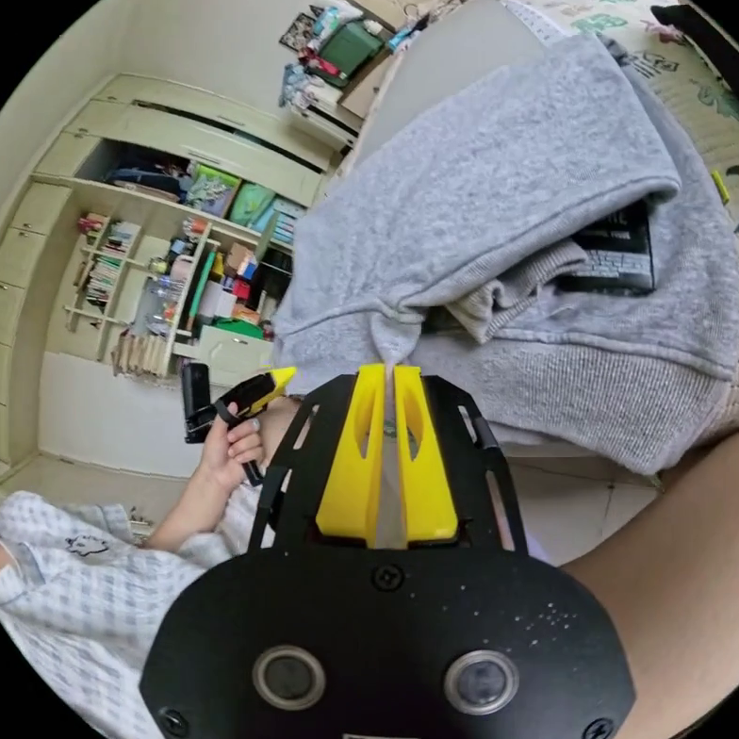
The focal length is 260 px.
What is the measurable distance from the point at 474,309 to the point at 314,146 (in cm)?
275.8

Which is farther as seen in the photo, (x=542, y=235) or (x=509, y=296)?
(x=509, y=296)

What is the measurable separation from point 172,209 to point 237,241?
0.589 metres

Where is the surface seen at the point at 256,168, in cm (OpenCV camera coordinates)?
(-96.7, -166.4, 172.4)

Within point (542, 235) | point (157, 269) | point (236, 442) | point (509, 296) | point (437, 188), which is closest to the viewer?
point (542, 235)

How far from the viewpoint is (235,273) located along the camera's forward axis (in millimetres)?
1909

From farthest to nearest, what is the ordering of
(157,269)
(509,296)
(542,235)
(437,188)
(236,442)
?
(157,269) > (236,442) > (437,188) > (509,296) > (542,235)

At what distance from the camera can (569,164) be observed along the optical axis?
0.375 feet

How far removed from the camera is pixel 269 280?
203.5cm

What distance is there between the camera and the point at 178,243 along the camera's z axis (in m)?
1.691

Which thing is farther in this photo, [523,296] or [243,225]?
[243,225]

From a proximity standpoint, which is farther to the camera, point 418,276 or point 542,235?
point 418,276

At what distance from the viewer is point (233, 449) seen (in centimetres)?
33.5

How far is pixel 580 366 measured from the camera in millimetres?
116

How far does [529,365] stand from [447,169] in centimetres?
18.3

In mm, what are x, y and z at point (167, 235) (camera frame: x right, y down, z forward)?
(-1774, -1151, 1742)

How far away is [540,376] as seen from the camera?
0.138 metres

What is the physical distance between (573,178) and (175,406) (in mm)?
2591

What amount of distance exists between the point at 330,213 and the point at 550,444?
435mm

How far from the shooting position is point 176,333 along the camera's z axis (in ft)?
5.168

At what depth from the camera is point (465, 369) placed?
18.2cm

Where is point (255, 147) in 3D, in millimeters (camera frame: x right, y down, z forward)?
(-1000, -1872, 1665)

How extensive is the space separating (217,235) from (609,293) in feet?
7.587
